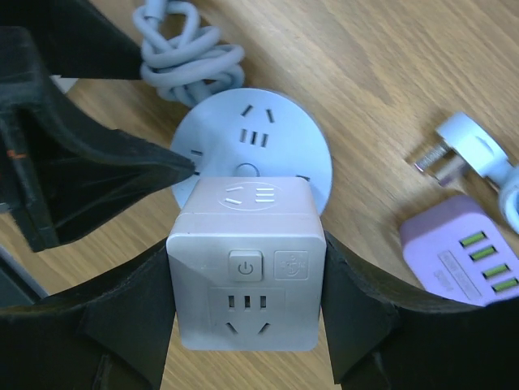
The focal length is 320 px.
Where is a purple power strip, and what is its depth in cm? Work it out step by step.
Position in the image: (456, 252)
Endpoints: (422, 284), (499, 233)
Apparent span = sqrt((499 - 422)^2 + (284 - 233)^2) = 92 px
Real span ≈ 4.8 cm
Distance = focal length * real span / apparent span = 320 * 4.8 / 92 = 16.7 cm
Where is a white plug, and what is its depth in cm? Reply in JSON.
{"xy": [246, 245], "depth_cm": 11.6}
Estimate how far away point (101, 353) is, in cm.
7.5
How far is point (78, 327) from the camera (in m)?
0.066
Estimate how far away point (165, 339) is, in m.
0.120
